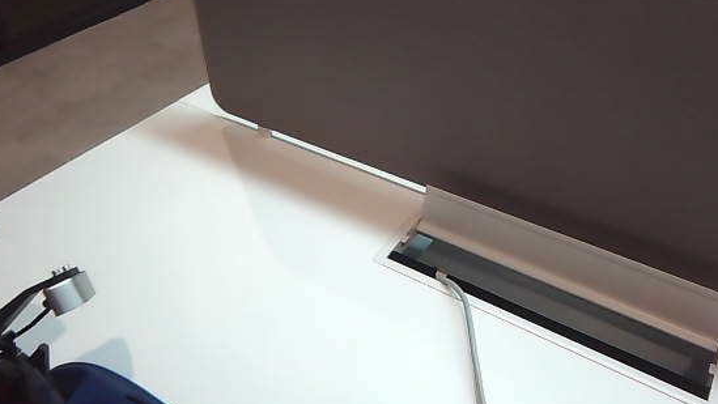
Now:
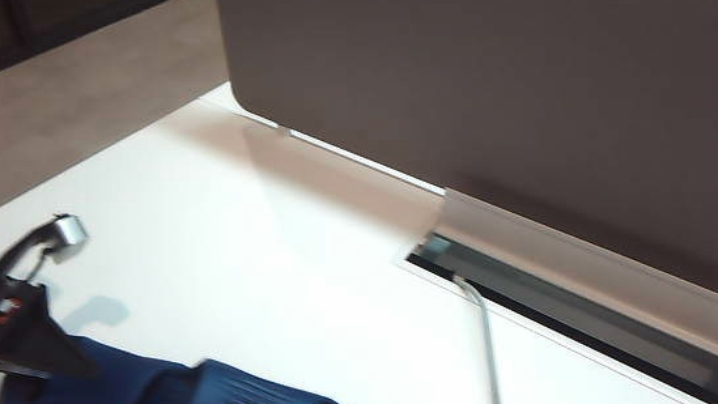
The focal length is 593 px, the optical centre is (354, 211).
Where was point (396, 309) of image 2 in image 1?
[380, 307]
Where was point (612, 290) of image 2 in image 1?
[592, 283]
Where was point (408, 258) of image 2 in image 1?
[390, 255]
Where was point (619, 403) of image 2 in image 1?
[600, 394]
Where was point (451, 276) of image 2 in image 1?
[434, 273]
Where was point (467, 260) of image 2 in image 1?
[449, 257]
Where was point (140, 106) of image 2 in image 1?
[120, 110]
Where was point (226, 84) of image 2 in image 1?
[206, 86]
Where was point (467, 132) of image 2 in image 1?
[446, 130]
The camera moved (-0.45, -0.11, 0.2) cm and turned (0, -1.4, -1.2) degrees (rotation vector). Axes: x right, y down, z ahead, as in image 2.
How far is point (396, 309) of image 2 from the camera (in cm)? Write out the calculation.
Same point in image 1: (380, 307)
Lens distortion: small
Corrected for the turn = (380, 307) rotated by (0, 1.4, 1.2) degrees = (393, 308)
Disparity in x = 393 - 396 = -3 px, too small to triangulate
Depth ≈ 69.1 cm
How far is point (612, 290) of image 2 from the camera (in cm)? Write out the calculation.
Same point in image 1: (592, 283)
Lens distortion: small
Corrected for the turn = (592, 283) rotated by (0, 1.4, 1.2) degrees = (607, 289)
Disparity in x = 607 - 612 = -5 px, too small to triangulate
Depth ≈ 70.1 cm
